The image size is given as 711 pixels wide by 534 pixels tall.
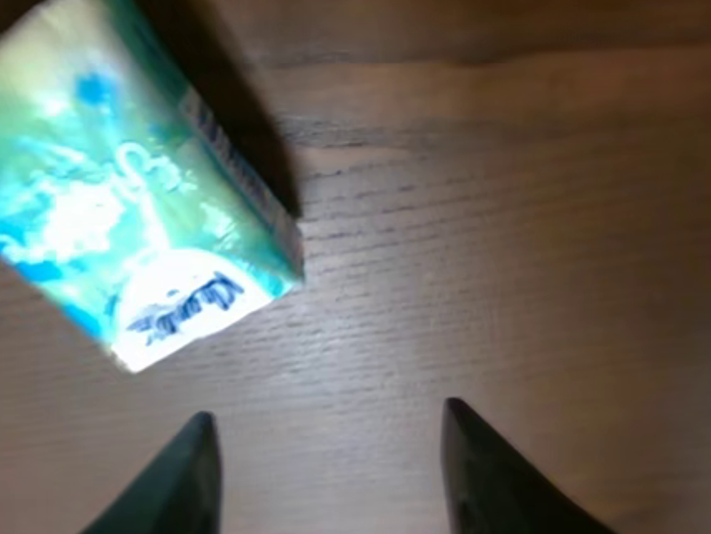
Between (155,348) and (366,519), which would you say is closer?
(155,348)

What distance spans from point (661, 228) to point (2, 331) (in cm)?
19.4

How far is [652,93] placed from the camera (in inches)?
5.28

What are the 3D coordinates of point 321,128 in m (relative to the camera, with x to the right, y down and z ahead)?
(-0.008, -0.033, 0.129)

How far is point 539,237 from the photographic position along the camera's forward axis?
0.509ft

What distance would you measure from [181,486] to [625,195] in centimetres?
13.4

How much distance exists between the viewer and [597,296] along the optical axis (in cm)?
17.0

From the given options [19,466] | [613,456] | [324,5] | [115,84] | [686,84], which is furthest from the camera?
[613,456]

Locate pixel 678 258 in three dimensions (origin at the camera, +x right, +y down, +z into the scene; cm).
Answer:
(9.5, -0.3, 16.5)

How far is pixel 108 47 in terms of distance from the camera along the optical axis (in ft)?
0.293

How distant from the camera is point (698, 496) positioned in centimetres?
24.3

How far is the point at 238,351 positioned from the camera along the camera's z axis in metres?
0.167

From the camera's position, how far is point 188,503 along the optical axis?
2.85 inches

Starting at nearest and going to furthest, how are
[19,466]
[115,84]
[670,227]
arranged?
[115,84] < [670,227] < [19,466]

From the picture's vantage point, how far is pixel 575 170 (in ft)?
0.472

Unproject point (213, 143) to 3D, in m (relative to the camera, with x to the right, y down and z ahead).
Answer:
(-0.029, -0.025, 0.108)

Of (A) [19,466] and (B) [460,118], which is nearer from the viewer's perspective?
(B) [460,118]

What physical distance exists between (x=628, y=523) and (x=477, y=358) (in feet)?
0.450

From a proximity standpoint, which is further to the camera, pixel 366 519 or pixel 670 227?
pixel 366 519

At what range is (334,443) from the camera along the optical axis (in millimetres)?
199

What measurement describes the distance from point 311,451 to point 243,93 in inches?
5.25

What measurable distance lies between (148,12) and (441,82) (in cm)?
6.7

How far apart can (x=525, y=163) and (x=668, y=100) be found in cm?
3.6
